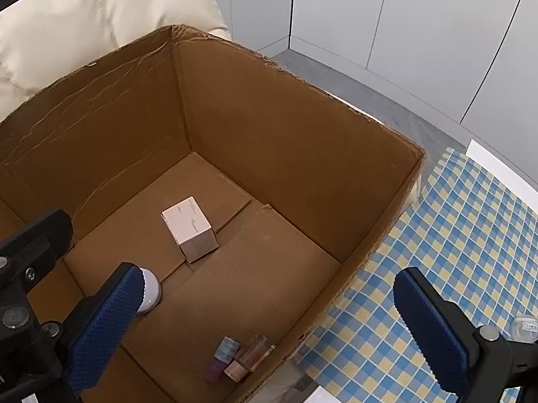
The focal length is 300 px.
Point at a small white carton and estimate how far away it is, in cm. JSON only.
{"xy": [190, 228], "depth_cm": 31.9}
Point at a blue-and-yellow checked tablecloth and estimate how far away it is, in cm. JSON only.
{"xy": [485, 244], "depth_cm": 33.1}
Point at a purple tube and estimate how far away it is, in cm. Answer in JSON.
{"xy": [220, 359], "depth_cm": 27.3}
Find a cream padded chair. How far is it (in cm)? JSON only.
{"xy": [46, 35], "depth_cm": 28.3}
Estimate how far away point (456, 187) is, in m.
0.383
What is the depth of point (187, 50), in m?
0.300
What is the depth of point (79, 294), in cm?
29.2
